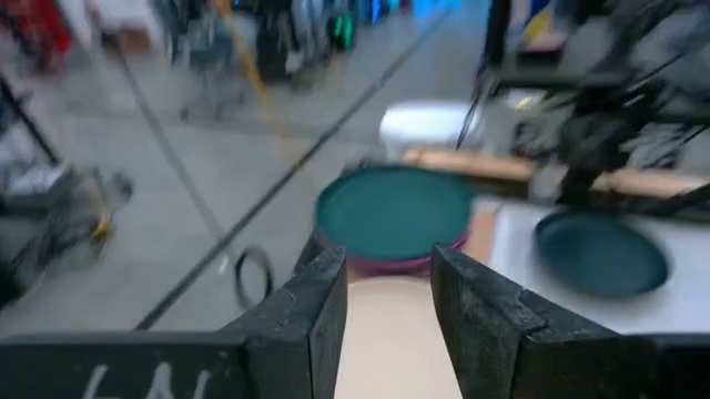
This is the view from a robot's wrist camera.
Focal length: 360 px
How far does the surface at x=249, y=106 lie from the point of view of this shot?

3.67 m

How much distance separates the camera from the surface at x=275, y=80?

4.09 m

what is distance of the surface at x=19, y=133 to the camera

2.58 m

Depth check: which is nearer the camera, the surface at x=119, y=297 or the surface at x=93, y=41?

the surface at x=119, y=297

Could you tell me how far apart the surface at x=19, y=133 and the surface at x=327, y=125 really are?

2.28 m

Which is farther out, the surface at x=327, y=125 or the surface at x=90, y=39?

the surface at x=90, y=39

